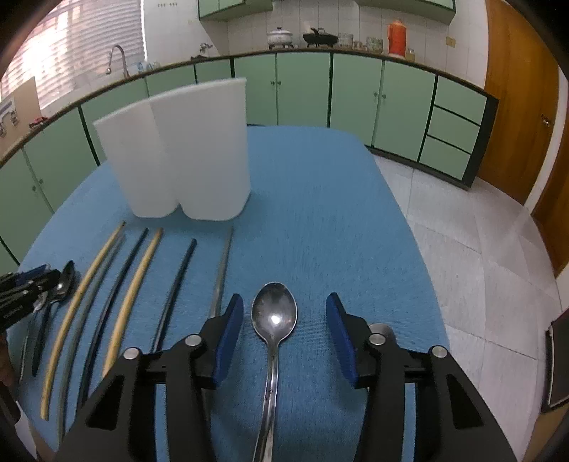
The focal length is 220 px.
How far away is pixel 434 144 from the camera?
1134 mm

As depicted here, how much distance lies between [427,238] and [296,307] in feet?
3.295

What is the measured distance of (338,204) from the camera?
210 millimetres

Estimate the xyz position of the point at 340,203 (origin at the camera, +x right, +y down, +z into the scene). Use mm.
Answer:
(56, -38, 211)

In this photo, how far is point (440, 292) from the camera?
0.683 meters

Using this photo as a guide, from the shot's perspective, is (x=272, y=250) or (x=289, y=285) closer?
(x=289, y=285)

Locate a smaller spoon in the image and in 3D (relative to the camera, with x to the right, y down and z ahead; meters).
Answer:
(274, 316), at (-0.006, 0.045, 0.126)

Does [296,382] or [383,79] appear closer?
[296,382]

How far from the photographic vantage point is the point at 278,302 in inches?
5.17

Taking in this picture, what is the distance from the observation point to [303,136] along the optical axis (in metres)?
0.348

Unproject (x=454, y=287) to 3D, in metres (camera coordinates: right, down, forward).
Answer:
(0.704, 0.189, 0.689)

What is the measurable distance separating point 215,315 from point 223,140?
0.121 m

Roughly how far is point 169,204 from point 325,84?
160.0 centimetres

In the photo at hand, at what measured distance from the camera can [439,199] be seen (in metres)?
1.091

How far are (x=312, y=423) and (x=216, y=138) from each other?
0.190 m

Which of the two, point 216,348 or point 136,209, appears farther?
point 136,209

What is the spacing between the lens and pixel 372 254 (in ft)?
0.544

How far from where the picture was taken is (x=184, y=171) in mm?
159
